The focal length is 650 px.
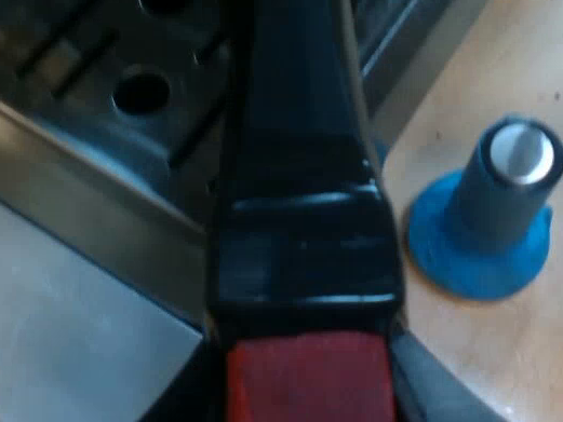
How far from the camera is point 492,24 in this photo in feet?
0.95

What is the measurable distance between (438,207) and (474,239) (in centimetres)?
2.6

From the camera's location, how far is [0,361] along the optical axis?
0.19 m

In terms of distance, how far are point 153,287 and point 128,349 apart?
0.02m

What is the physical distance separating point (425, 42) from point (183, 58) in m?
0.08

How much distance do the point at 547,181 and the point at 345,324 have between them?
0.399 ft

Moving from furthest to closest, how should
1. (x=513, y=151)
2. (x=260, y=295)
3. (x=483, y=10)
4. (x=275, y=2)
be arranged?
(x=483, y=10)
(x=513, y=151)
(x=275, y=2)
(x=260, y=295)

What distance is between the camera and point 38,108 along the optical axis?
21.8 cm

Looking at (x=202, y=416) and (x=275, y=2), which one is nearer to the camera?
(x=202, y=416)

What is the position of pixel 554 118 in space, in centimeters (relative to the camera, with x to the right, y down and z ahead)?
(11.2, -3.8, 27.0)

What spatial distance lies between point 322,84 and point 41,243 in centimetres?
13.7

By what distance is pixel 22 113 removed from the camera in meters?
0.22

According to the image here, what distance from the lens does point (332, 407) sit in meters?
0.08

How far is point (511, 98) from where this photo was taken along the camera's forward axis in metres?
0.28

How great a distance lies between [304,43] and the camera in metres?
0.10

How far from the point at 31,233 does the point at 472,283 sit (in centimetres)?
14.8

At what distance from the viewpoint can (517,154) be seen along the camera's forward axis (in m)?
0.19

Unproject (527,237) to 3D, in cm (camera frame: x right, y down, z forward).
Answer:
(8.5, 0.9, 22.8)

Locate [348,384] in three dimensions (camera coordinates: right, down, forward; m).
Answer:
(0.009, 0.022, 0.084)

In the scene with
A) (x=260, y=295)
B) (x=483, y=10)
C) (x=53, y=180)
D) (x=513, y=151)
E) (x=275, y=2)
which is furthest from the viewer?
(x=483, y=10)

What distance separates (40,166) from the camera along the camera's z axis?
0.700ft

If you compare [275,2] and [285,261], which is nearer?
[285,261]
